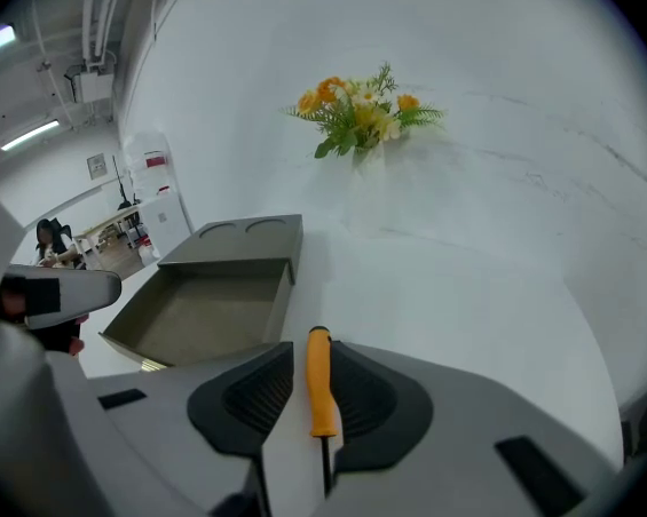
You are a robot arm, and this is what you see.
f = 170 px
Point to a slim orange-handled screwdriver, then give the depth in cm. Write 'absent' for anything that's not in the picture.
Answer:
318,381, 13 cm
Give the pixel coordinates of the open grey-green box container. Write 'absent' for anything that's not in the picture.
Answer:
198,312
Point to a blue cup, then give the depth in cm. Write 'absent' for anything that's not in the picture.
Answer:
absent
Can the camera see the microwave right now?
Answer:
no
